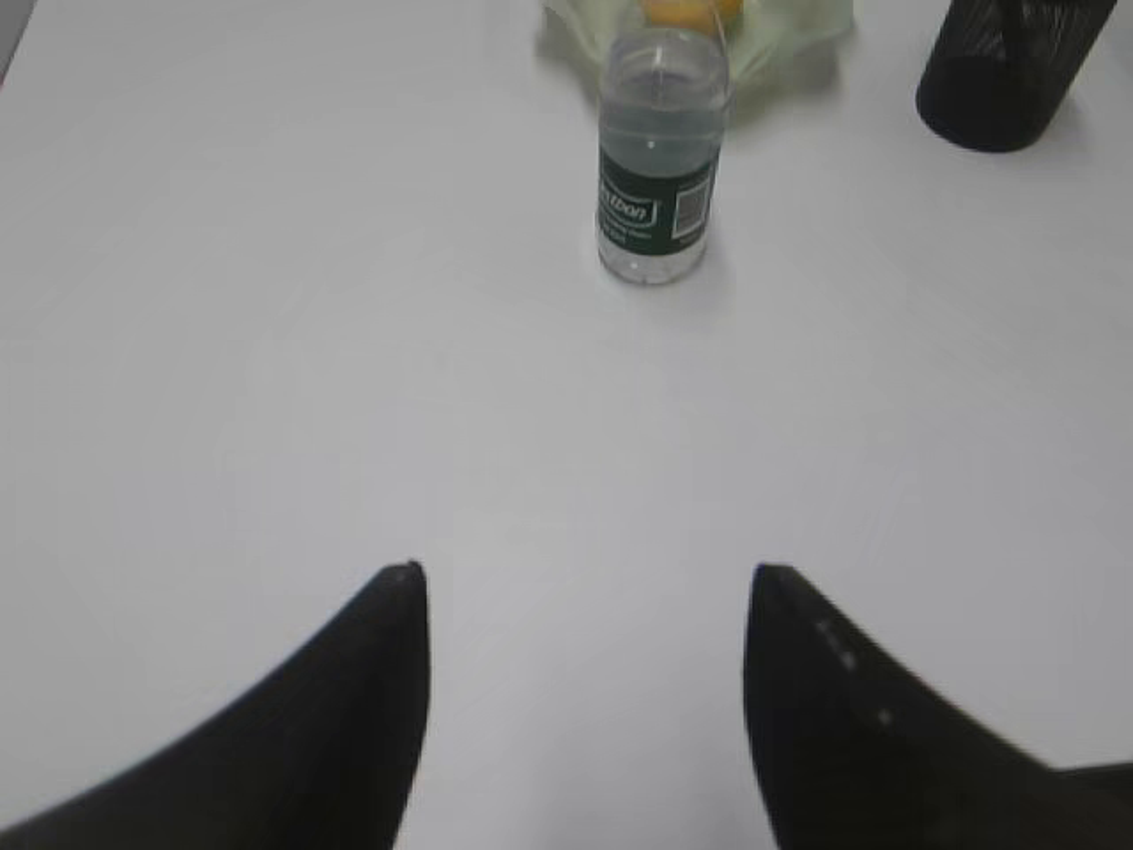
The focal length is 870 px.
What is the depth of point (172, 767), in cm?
7.2
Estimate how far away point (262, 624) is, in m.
0.36
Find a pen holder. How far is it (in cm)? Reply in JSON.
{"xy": [1002, 69], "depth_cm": 47.5}
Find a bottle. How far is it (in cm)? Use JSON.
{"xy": [659, 160], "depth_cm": 38.8}
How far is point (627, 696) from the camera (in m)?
0.34
